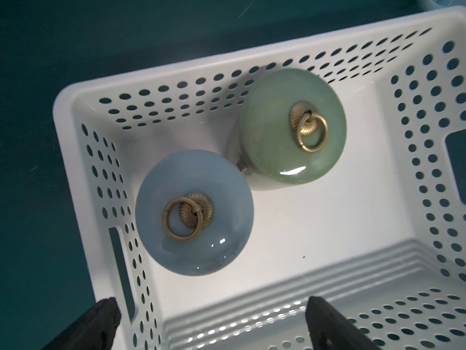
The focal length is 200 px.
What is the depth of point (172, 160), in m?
0.13
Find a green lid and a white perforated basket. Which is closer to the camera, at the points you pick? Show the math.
Green lid: pixel (276, 153), depth ~ 13.1 cm
White perforated basket: pixel (388, 248), depth ~ 23.2 cm
Comparison: 13.1 < 23.2
Answer: green lid
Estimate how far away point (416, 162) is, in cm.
21.7
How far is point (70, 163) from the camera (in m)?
0.13
